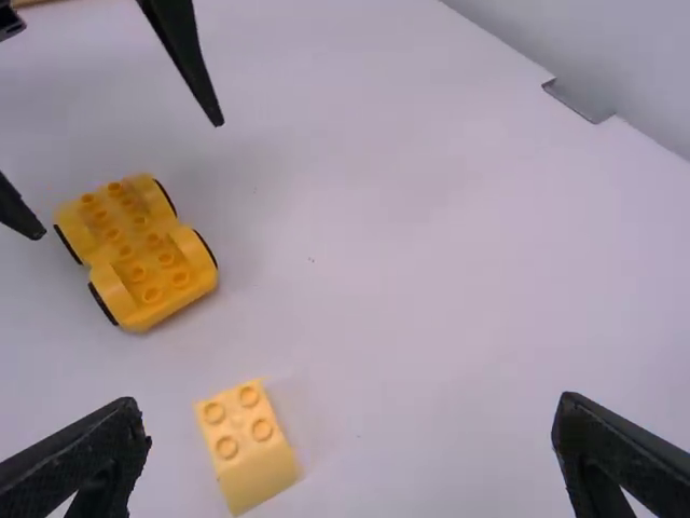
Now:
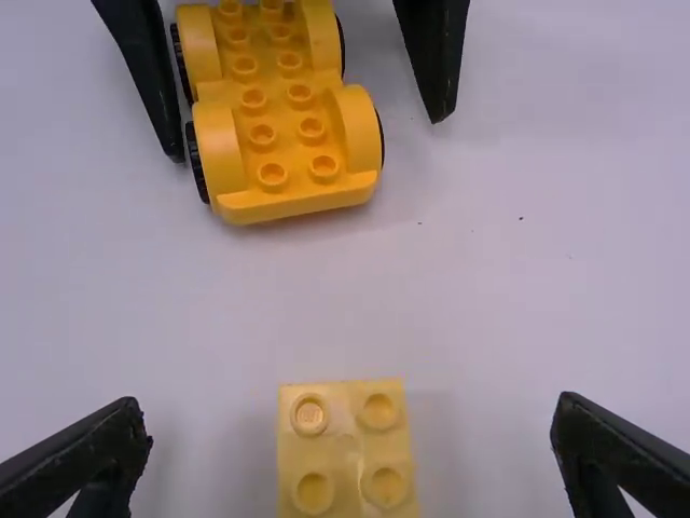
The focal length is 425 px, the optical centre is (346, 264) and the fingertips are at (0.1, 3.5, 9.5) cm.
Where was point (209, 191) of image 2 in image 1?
[116, 318]
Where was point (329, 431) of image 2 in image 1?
[226, 415]
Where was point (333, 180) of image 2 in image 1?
[188, 285]
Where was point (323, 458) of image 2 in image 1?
[226, 429]
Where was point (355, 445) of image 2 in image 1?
[241, 416]
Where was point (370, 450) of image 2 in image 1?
[249, 415]
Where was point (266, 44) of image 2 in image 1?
[121, 215]
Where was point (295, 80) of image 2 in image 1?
[148, 232]
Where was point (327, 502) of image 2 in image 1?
[233, 447]
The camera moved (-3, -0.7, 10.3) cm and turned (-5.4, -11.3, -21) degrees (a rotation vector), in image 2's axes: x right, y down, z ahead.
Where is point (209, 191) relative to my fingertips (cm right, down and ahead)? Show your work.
Same point in image 1: (116, 318)
Lens distortion: small, but there's too little parallax to triangulate reliably
Depth ≈ 12.7 cm
Right of the camera = (x − centre x) × depth / focal length = (209 − 346) × 12.7 / 425 = -4.1 cm
Down from the camera = (y − centre y) × depth / focal length = (191 − 264) × 12.7 / 425 = -2.2 cm
Offset = (right, down, depth) − fingertips = (-4.1, -2.2, 12.7) − (0.1, 3.5, 9.5) = (-4.2, -5.7, 3.2) cm
Would closing now pinch that exact spot? no
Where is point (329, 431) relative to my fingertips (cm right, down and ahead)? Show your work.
Same point in image 1: (226, 415)
Lens distortion: small
Corrected for the turn = (226, 415) rotated by (5.4, 11.3, 21) degrees = (277, 332)
Shift in y = 332 − 431 = -99 px
Pixels from centre = 332 − 264 = 68 px
Depth = (focal length × move down − pixels from centre × move ahead) / shift = (425 × (-0.7) − 68 × 10.3) / (-99) = (-297.5 − 700.4) / (-99) = -997.9 / (-99) = 10.1 cm
Right of the camera = (x − centre x) × depth / focal length = (329 − 346) × 10.1 / 425 = -0.4 cm
Down from the camera = (y − centre y) × depth / focal length = (431 − 264) × 10.1 / 425 = 4.0 cm
Offset = (right, down, depth) − fingertips = (-0.4, 4.0, 10.1) − (0.1, 3.5, 9.5) = (-0.5, 0.5, 0.6) cm
Would closing now pinch that exact spot? yes
